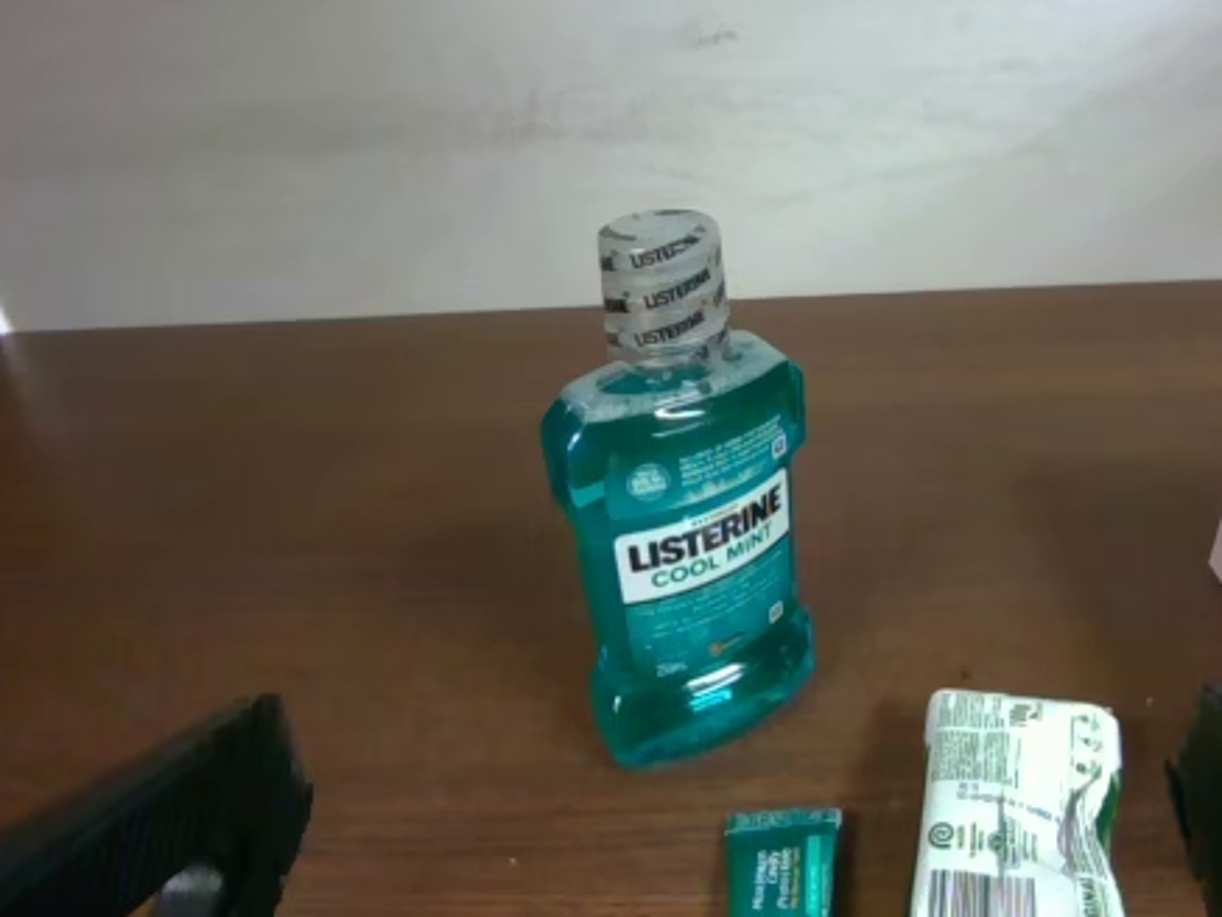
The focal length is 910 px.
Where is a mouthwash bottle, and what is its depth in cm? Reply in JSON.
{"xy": [672, 431], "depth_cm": 23.8}
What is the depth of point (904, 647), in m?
0.337
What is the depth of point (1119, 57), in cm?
54.3
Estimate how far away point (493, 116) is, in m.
0.564
